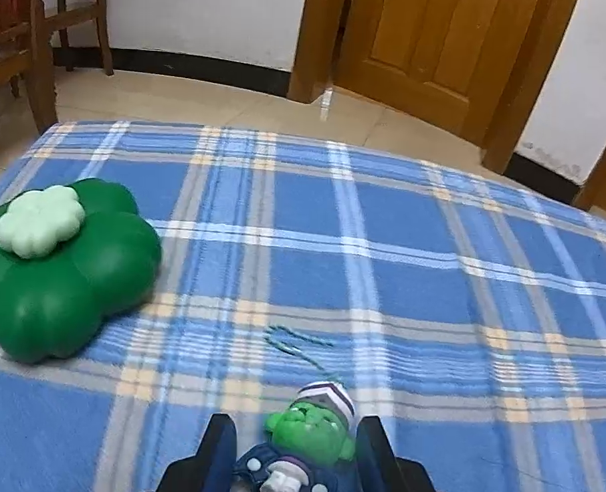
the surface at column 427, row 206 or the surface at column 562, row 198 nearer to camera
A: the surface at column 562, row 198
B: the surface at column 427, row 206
B
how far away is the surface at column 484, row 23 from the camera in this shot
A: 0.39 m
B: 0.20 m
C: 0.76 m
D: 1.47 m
D
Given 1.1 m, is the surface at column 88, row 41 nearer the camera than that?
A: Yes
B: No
B
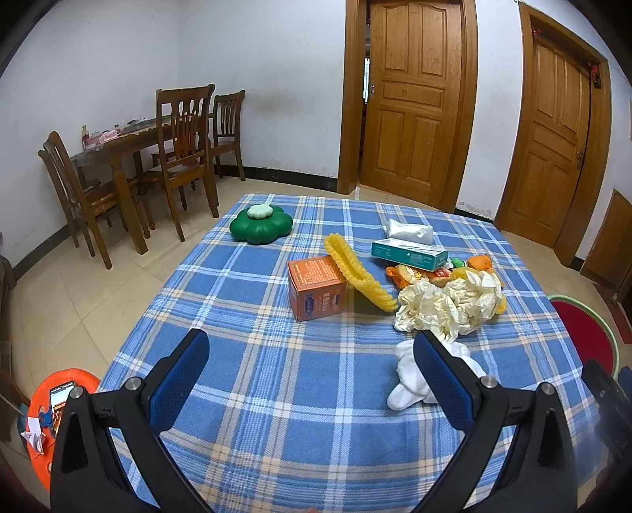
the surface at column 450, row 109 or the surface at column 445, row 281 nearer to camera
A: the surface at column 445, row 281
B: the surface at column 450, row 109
A
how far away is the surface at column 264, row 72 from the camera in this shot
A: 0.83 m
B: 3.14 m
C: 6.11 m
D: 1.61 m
D
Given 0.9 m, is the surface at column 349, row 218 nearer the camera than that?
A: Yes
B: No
A
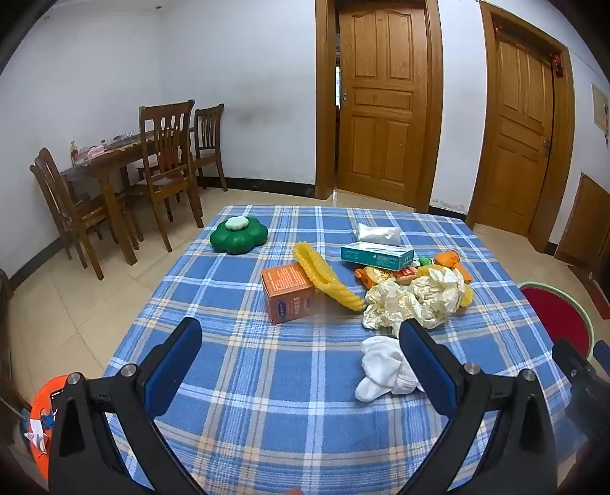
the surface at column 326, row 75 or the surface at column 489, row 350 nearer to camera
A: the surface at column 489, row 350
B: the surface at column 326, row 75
A
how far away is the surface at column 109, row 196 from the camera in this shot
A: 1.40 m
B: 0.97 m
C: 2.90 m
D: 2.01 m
B
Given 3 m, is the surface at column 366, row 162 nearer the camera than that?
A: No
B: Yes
B
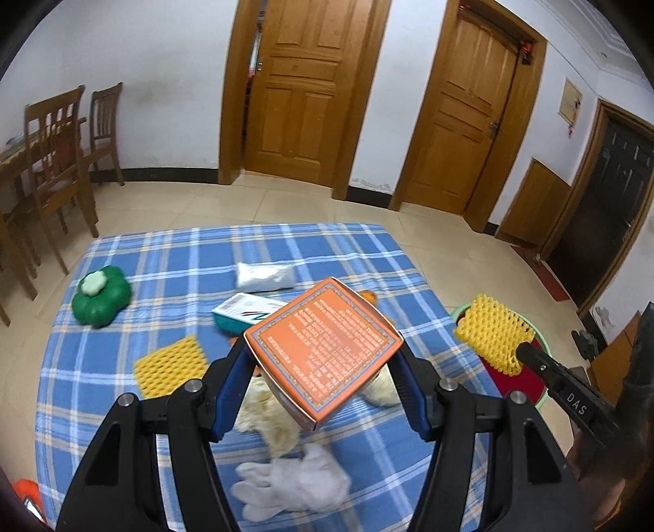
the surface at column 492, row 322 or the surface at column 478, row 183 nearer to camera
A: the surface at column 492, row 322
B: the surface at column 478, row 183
A
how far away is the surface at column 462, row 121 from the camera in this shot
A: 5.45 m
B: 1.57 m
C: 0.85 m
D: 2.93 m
B
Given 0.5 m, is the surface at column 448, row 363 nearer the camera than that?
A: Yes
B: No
A
